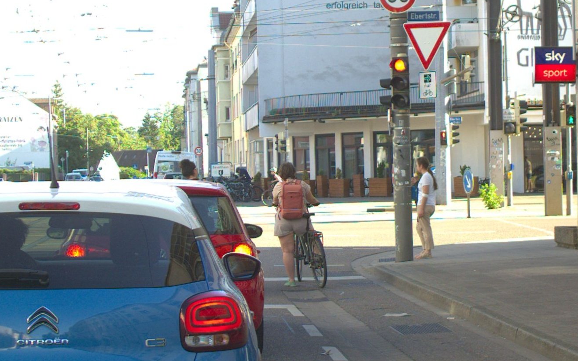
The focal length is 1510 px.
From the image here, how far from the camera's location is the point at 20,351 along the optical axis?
18.2 feet

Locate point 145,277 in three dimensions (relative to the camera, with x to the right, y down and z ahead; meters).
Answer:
(-0.54, 0.36, 5.68)

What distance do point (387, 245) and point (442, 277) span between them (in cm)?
906

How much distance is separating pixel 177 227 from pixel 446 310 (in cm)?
1063

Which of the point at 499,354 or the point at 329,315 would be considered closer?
the point at 499,354

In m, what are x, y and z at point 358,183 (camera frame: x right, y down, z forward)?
(3.12, 0.14, 67.55)

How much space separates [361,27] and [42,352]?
69.3 metres

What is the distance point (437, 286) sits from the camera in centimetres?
1816

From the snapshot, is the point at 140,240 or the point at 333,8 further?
the point at 333,8

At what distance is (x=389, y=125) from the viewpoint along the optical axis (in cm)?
7040

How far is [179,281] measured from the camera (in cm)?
568

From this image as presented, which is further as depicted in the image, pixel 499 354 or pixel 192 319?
pixel 499 354

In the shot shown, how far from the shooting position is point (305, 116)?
70541 millimetres

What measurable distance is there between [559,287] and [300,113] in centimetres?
5718

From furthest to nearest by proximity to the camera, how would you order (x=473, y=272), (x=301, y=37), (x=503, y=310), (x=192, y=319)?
(x=301, y=37) → (x=473, y=272) → (x=503, y=310) → (x=192, y=319)

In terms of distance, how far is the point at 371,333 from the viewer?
48.3 feet

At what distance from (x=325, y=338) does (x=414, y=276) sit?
19.0 feet

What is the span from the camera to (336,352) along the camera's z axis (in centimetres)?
1294

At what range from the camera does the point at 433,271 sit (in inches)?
803

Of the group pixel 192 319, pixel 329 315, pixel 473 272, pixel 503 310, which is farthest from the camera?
pixel 473 272

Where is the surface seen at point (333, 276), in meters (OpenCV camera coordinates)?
(0.65, 1.37, 21.68)

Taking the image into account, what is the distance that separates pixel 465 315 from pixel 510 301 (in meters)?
0.49

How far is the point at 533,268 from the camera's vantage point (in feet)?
65.2
